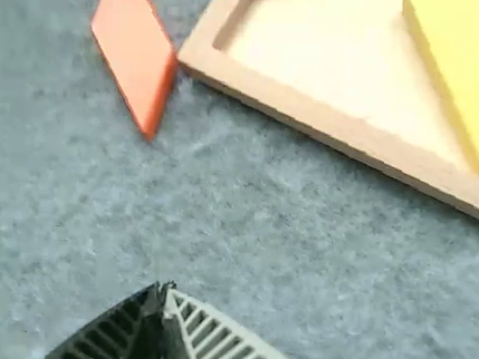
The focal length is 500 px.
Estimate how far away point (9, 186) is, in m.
0.203
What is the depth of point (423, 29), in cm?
16.3
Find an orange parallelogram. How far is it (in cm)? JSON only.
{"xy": [135, 44], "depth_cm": 18.9}
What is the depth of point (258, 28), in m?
0.186
